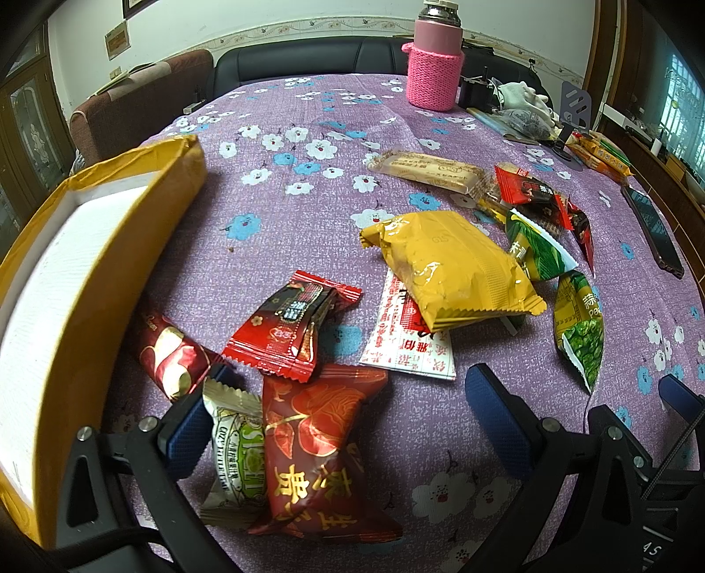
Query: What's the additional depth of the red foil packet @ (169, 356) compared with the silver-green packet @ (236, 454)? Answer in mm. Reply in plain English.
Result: Seen from the camera, the red foil packet @ (169, 356) lies further off than the silver-green packet @ (236, 454) by about 33 millimeters.
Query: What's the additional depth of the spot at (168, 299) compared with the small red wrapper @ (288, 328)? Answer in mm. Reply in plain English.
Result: Seen from the camera, the spot at (168, 299) lies further off than the small red wrapper @ (288, 328) by about 30 millimeters.
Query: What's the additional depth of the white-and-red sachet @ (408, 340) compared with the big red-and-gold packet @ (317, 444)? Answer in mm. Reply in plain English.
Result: Seen from the camera, the white-and-red sachet @ (408, 340) lies further off than the big red-and-gold packet @ (317, 444) by about 37 millimeters.
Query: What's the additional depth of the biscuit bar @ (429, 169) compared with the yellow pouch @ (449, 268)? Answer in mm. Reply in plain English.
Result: Seen from the camera, the biscuit bar @ (429, 169) lies further off than the yellow pouch @ (449, 268) by about 77 millimeters.
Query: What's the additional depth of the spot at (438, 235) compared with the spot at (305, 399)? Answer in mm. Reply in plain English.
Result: Seen from the camera, the spot at (438, 235) lies further off than the spot at (305, 399) by about 30 millimeters.
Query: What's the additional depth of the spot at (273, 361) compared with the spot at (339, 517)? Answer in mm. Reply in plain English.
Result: Seen from the camera, the spot at (273, 361) lies further off than the spot at (339, 517) by about 39 millimeters.
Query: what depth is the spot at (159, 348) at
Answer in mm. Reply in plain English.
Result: The picture puts the spot at (159, 348) at a depth of 104 millimeters.
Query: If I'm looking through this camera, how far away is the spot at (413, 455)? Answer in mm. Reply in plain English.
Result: From where the picture was taken, the spot at (413, 455) is about 92 millimeters away.
